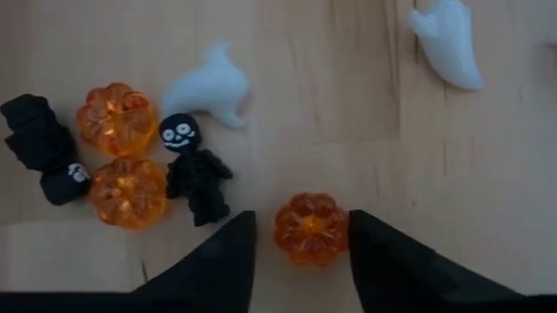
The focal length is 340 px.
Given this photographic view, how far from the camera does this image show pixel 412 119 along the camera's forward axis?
11.4cm

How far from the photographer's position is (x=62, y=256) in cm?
10.7

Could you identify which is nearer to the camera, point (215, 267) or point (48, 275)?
point (215, 267)

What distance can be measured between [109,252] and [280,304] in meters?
0.058

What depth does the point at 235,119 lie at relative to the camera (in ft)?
0.357

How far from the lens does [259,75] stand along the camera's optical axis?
0.114 m

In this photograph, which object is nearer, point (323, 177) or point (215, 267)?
point (215, 267)

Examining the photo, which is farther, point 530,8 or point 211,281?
point 530,8

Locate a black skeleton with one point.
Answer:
[197,169]

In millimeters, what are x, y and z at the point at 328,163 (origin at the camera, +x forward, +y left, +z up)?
(112, -16, -2)

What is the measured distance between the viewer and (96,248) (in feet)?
0.353

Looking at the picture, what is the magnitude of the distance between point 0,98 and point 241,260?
103 mm

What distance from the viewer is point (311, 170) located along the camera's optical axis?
0.111 meters

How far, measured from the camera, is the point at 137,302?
3.5 cm

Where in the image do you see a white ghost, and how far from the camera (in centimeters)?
(206, 85), 10.4 centimeters

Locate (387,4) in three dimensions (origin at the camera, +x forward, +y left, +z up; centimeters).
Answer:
(11.7, -3.7, 5.2)

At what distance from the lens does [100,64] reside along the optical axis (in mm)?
114
